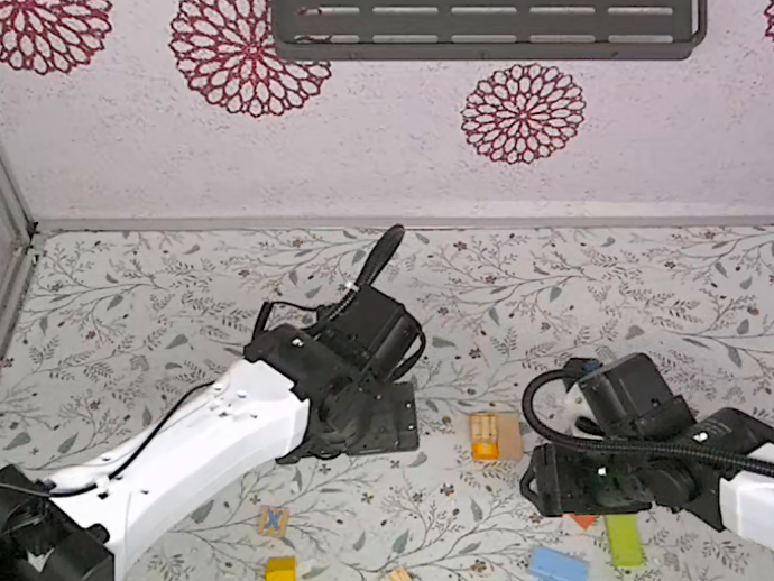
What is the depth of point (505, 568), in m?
0.909
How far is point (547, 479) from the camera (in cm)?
77.8
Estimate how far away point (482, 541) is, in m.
0.928
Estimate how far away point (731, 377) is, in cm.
107.2
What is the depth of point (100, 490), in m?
0.481
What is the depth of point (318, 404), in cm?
60.0
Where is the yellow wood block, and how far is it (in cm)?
(280, 575), 88.4 cm
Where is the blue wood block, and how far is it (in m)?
(546, 564), 0.902 m
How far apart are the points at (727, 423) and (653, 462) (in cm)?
6.1
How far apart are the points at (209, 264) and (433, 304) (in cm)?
32.8
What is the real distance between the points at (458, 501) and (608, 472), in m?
0.273
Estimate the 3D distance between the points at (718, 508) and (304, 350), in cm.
31.9
